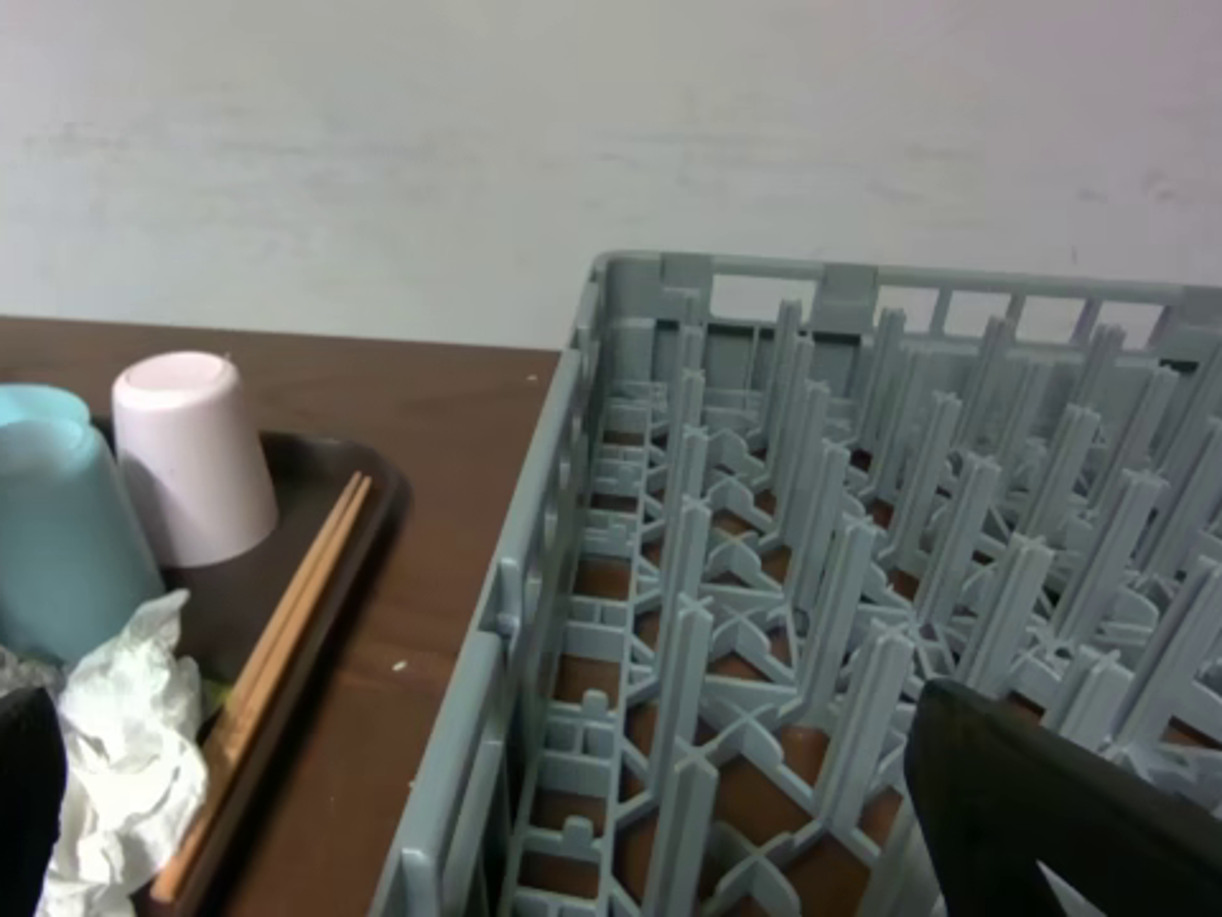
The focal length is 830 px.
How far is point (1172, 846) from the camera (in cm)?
6.3
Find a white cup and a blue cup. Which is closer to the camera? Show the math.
White cup: at (182, 416), depth ≈ 35.5 cm
Blue cup: at (64, 576), depth ≈ 31.3 cm
Depths: 31.3 < 35.5
Closer to the camera: blue cup
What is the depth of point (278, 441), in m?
0.470
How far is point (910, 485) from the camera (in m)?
0.384
